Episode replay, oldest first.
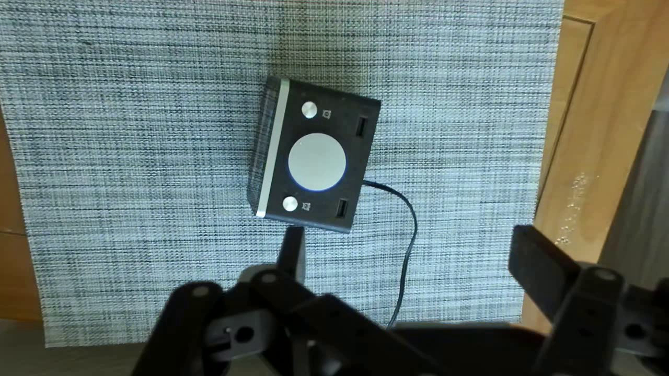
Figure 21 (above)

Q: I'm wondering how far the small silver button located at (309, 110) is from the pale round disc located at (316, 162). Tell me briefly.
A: approx 0.035 m
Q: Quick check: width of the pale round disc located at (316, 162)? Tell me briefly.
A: It measures about 0.040 m.
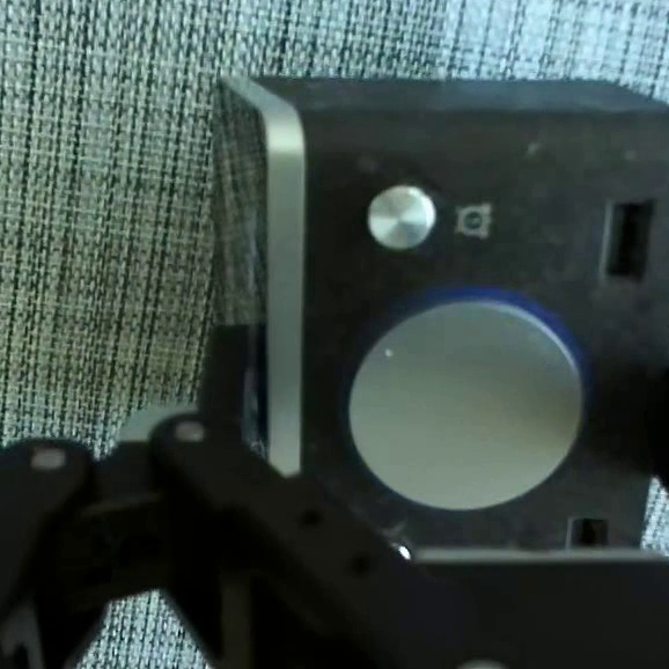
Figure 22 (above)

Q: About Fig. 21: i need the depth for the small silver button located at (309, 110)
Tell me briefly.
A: Looks like 0.256 m.
